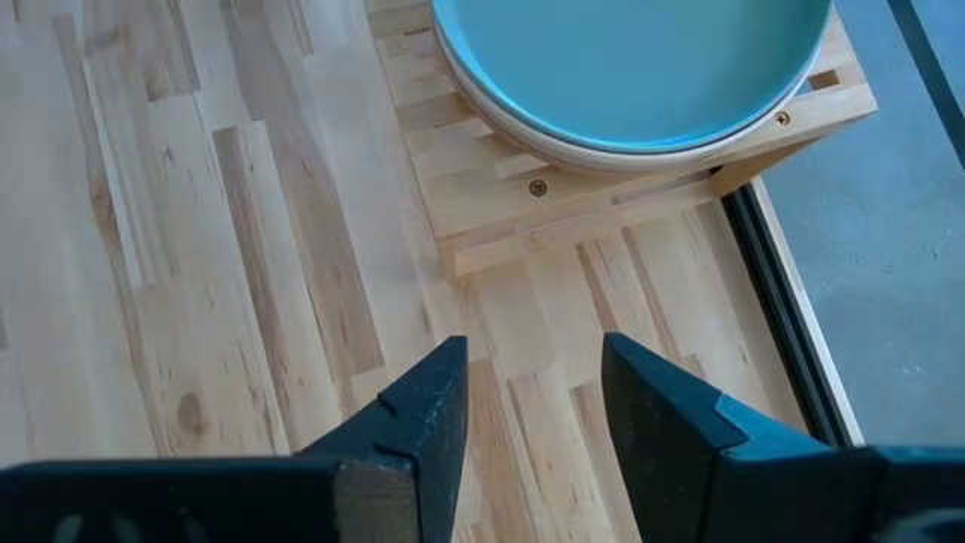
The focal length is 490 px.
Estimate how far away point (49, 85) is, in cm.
40.7
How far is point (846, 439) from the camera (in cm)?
39.2
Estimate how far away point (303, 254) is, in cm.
40.2
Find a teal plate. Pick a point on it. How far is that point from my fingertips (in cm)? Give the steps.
Where the fingertips would meet: pixel (539, 355), depth ≈ 10.9 cm
Teal plate: pixel (631, 76), depth ≈ 23.3 cm
Ahead = object depth − fingertip depth = 23.3 − 10.9 = 12.4 cm
Right of the fingertips ≈ 5.6 cm
Down from the fingertips ≈ -11.2 cm
Total distance = √(ahead² + right² + down²) = √(12.4² + 5.6² + (-11.2)²) = 17.6 cm
